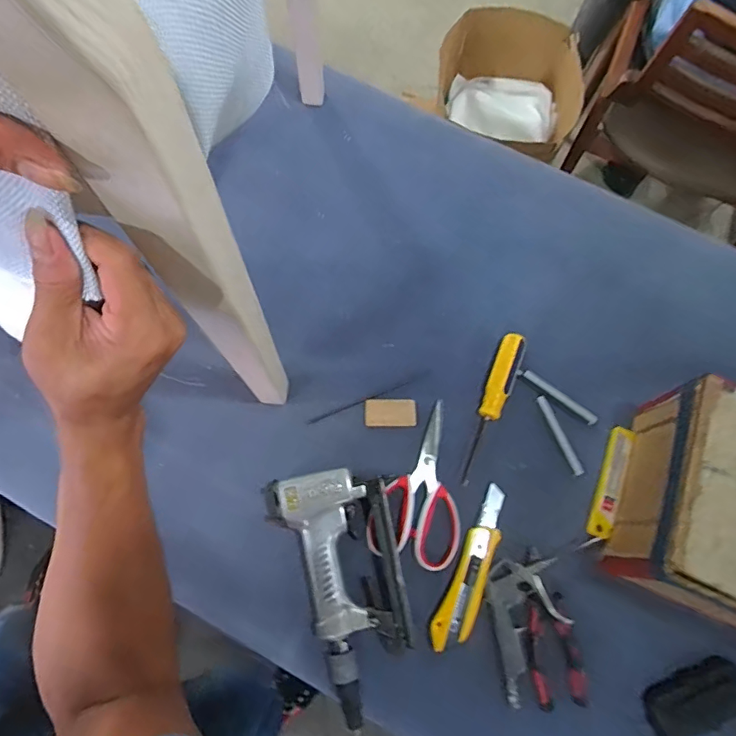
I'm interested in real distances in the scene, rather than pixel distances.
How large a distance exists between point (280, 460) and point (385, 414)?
0.452 feet

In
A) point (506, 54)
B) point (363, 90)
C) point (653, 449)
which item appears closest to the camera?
point (653, 449)

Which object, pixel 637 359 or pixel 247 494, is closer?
pixel 247 494

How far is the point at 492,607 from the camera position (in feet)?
1.765

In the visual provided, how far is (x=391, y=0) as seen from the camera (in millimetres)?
2084

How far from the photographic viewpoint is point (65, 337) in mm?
248

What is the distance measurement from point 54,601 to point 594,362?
0.639 meters

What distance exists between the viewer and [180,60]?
24.2 centimetres

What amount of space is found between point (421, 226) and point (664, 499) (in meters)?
0.496

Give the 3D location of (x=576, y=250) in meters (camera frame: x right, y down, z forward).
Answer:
(0.298, -0.168, 0.704)

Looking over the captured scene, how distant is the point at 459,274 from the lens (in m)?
0.740

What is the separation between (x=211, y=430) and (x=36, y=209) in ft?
1.306

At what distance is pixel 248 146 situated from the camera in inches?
28.93

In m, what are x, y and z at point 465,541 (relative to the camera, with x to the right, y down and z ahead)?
(0.111, 0.198, 0.563)

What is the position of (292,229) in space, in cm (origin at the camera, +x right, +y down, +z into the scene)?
(-10.4, -19.0, 67.1)

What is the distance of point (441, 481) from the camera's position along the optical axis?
579 mm

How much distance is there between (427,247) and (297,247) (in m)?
0.212

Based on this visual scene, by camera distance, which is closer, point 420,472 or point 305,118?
point 420,472

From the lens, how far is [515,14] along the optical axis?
1.318 metres

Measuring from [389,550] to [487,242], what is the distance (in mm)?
471

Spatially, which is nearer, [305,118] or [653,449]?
[653,449]

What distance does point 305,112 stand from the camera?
777 mm

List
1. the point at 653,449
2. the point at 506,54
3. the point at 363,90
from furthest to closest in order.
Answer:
1. the point at 506,54
2. the point at 363,90
3. the point at 653,449
